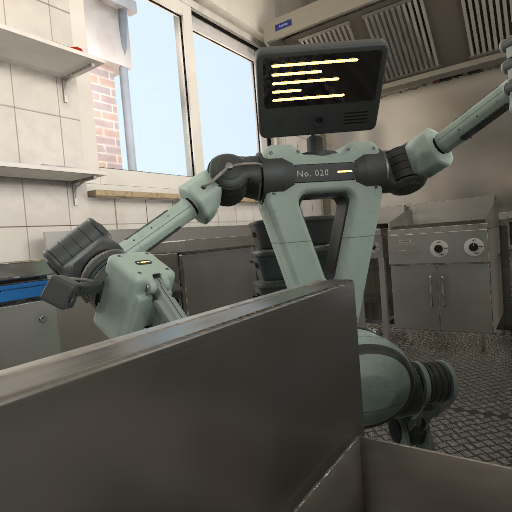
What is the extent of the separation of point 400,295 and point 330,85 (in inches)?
92.80

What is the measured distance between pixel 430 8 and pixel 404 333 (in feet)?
7.749

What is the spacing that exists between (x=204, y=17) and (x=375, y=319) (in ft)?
8.042

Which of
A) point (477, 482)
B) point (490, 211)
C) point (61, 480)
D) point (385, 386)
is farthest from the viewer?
point (490, 211)

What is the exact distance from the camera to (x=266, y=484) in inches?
12.64

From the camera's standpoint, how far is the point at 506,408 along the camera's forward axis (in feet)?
6.296

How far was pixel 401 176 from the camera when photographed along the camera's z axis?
979 millimetres

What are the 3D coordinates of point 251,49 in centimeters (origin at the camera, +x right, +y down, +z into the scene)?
(-3.6, -166.9, 342.8)

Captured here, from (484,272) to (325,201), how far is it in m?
1.680

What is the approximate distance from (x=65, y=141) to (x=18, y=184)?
30.8 centimetres

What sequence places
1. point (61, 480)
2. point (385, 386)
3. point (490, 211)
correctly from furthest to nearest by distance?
point (490, 211) > point (385, 386) > point (61, 480)

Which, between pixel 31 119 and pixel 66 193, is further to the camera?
pixel 66 193

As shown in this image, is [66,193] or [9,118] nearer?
[9,118]

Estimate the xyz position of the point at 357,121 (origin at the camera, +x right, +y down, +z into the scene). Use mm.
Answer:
(222, -294, 926)

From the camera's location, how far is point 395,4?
2925 millimetres

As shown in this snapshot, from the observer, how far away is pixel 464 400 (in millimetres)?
2040

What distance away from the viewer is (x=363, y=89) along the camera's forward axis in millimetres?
874

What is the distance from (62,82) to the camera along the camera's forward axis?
75.25 inches

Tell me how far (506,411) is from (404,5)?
2.621m

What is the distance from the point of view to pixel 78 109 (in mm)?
1982

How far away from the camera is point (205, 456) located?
0.267 m

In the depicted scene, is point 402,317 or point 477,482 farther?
point 402,317

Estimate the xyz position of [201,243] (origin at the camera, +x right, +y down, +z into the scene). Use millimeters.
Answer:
(-178, -41, 1389)
